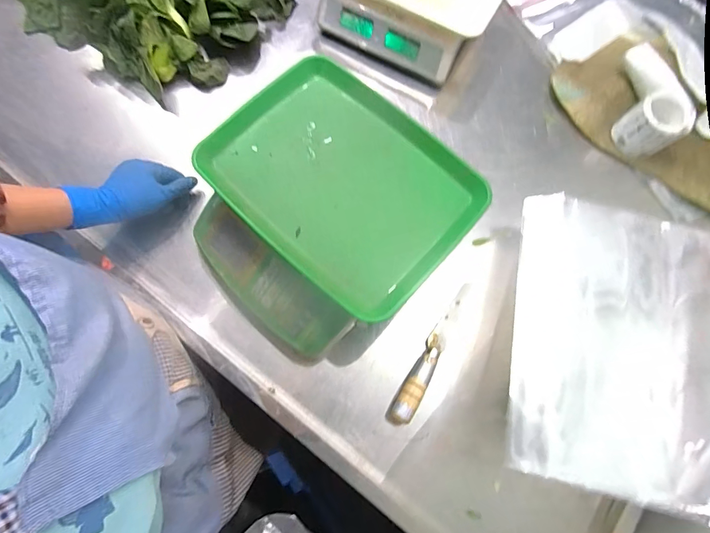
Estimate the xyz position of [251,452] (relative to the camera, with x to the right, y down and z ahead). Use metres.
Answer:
(-0.154, 0.275, 0.542)

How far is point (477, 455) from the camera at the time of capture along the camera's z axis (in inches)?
17.43

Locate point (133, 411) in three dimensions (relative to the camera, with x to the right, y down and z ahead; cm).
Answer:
(-15.6, 10.2, 25.9)

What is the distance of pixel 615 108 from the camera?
56.2 centimetres

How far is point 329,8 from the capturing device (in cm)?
56.7

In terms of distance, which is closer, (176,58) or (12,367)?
(12,367)

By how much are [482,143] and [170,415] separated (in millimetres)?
534

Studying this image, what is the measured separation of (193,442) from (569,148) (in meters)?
0.65

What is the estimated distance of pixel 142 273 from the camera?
490 mm

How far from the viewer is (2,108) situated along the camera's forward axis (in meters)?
0.54

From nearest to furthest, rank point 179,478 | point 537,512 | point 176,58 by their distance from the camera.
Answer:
point 179,478 → point 537,512 → point 176,58

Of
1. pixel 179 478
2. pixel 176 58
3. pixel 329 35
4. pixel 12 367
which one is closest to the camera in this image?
pixel 12 367

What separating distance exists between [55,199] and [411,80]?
51.6 centimetres

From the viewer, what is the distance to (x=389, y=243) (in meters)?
0.41

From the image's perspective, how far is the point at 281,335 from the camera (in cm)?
44.7

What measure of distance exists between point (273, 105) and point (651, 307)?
52.9cm

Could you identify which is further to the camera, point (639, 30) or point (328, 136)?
point (639, 30)

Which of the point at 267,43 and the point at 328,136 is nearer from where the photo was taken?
the point at 328,136

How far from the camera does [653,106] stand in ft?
1.68

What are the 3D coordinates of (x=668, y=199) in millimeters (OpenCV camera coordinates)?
(467, -99, 540)

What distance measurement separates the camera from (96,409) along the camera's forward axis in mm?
228

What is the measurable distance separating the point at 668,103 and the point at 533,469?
0.53 meters

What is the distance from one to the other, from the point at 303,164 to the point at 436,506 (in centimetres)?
42.6
